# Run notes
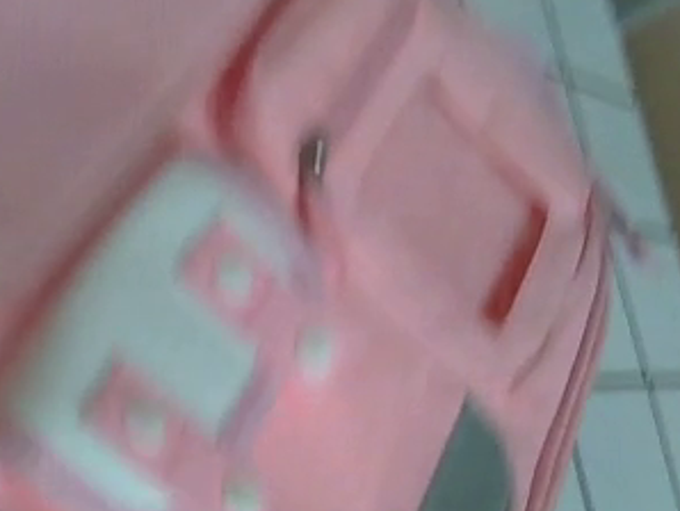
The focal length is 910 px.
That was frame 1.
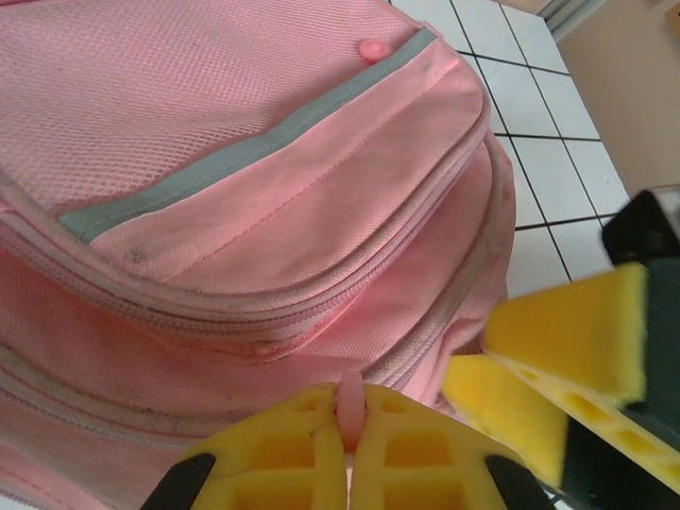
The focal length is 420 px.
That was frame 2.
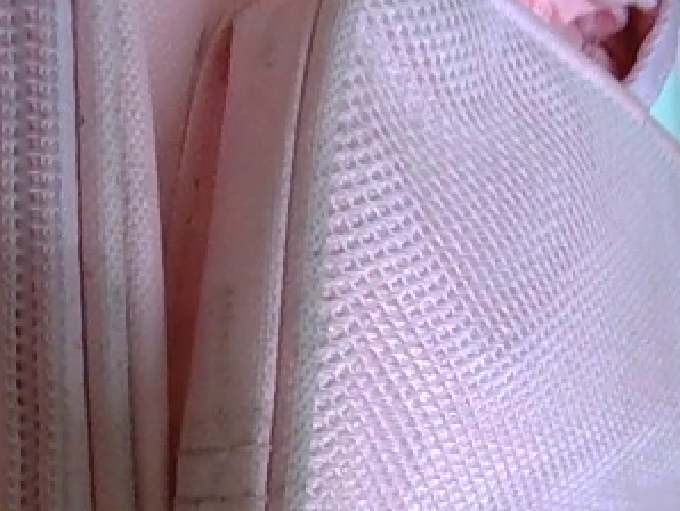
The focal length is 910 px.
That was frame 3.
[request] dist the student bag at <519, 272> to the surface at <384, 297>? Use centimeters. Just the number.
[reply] 3.7
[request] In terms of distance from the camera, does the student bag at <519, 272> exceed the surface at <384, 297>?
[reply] yes
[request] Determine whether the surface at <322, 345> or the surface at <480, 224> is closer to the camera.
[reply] surface at <322, 345>
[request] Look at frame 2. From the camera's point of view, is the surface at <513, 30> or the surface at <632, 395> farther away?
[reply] surface at <513, 30>
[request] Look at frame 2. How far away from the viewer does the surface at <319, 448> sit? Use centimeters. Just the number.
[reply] 6.8
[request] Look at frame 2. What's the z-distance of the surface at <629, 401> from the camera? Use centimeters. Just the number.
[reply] 8.6
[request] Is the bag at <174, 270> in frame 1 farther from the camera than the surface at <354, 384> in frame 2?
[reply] yes
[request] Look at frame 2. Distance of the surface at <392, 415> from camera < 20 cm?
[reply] yes
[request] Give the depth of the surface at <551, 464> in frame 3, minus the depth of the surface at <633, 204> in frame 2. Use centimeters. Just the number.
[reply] -3.2
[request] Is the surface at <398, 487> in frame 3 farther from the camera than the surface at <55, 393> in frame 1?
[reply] no
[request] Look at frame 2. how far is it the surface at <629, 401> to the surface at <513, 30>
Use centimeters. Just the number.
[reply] 55.8
